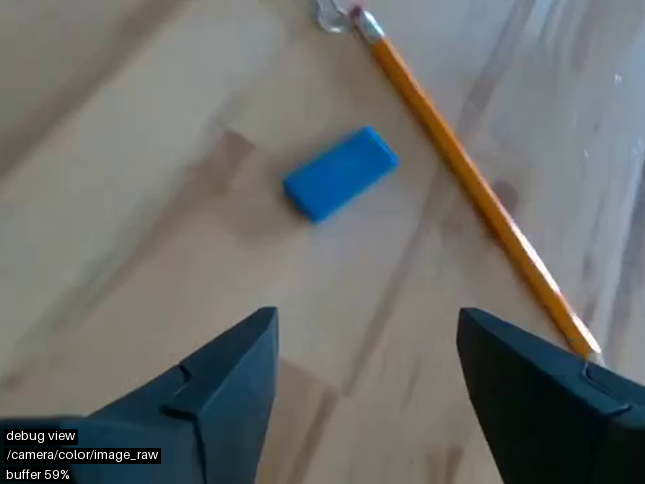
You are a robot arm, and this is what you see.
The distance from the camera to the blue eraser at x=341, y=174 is 17 centimetres.
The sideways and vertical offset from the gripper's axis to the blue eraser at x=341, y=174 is 1 centimetre left and 2 centimetres up.
